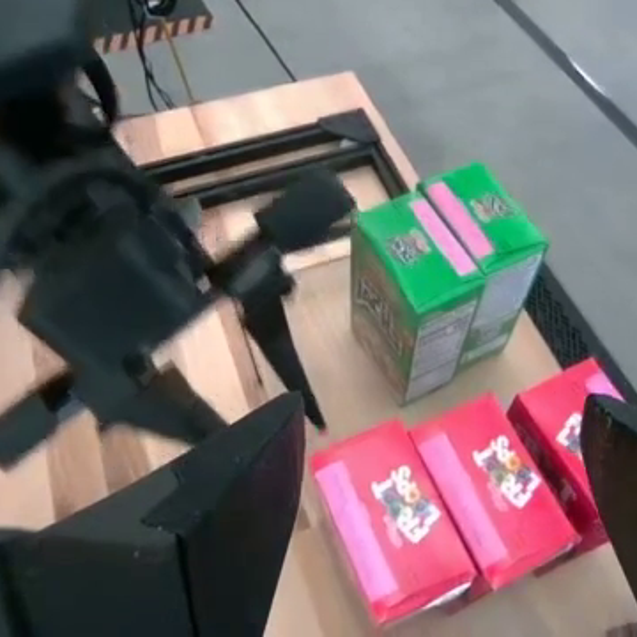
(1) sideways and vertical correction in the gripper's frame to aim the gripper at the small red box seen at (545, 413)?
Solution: Right 2.2 inches / down 2.8 inches
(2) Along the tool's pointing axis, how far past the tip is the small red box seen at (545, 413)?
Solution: 5.0 inches
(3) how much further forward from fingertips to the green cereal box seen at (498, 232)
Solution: 8.1 inches
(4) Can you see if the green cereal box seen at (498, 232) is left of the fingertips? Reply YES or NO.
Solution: NO
